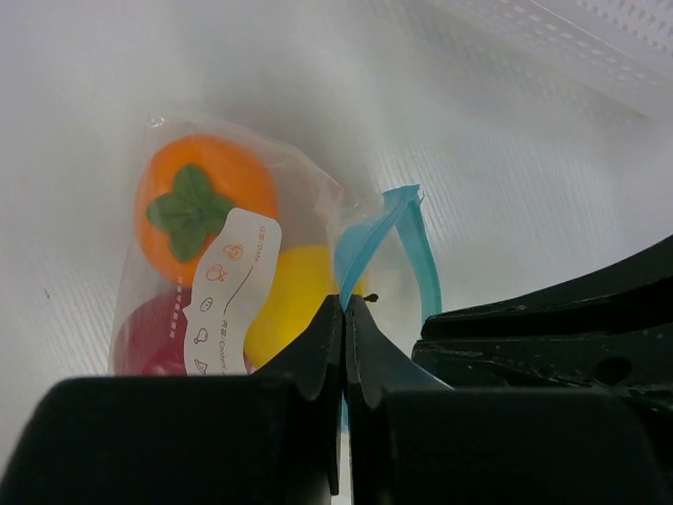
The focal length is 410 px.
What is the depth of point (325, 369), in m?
0.08
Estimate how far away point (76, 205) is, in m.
0.26
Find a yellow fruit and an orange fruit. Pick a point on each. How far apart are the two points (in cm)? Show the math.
Yellow fruit: pixel (305, 279), depth: about 22.7 cm
Orange fruit: pixel (202, 176), depth: about 21.3 cm
Offset in the image plane: about 7.6 cm
Depth offset = 22.7 - 21.3 = 1.4 cm
Distance = sqrt(offset in the image plane^2 + depth offset^2) = sqrt(7.6^2 + 1.4^2) = 7.7 cm
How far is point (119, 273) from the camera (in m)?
0.27
